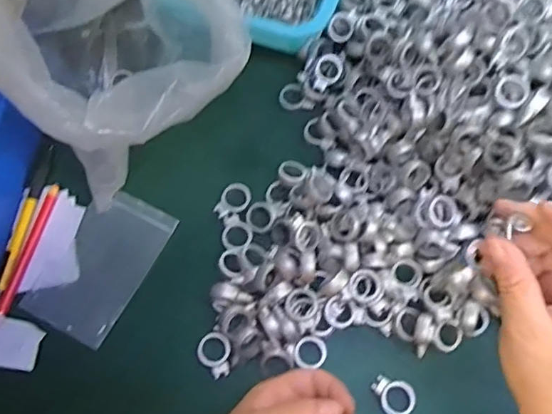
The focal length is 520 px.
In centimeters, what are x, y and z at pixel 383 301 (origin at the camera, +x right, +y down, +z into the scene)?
(8.9, 7.8, 42.6)

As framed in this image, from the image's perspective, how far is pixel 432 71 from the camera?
451 millimetres

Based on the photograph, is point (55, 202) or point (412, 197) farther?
point (55, 202)

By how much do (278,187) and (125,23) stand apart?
0.22 meters

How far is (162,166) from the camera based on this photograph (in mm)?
491

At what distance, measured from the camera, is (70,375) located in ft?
1.42

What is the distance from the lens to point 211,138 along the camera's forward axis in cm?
49.0

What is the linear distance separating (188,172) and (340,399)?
0.24 meters

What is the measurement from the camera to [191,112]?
40.2 centimetres

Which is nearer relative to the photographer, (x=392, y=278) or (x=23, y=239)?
(x=392, y=278)

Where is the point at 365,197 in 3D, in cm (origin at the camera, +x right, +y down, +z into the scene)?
(8.1, -0.9, 46.2)

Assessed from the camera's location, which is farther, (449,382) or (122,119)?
(449,382)

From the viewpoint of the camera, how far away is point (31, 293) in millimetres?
470

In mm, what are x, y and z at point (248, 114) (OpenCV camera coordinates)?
(-26, -90, 502)

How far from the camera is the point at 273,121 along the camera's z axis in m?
0.51

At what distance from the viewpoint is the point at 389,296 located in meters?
0.43

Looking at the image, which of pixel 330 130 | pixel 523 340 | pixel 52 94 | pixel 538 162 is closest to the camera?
pixel 523 340

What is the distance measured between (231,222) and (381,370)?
6.98 inches

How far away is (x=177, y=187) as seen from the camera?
1.596ft

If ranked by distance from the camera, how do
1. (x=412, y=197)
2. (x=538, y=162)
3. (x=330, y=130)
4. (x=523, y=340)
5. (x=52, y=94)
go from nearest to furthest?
(x=523, y=340) < (x=52, y=94) < (x=538, y=162) < (x=412, y=197) < (x=330, y=130)

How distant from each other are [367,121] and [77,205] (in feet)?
0.91

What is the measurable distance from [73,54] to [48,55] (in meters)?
0.02

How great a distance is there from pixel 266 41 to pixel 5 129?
0.771 feet
